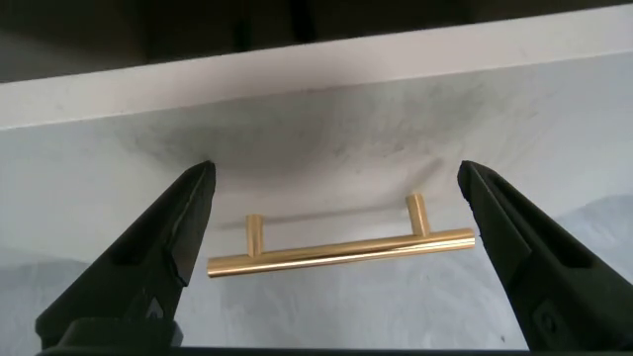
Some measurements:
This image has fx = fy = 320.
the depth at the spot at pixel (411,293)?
~59.8 cm.
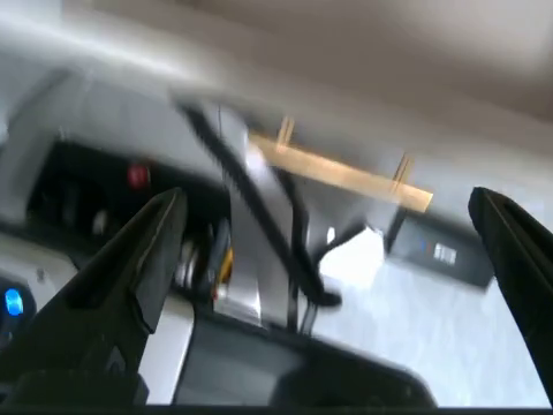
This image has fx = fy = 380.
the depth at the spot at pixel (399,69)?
~35.5 cm.
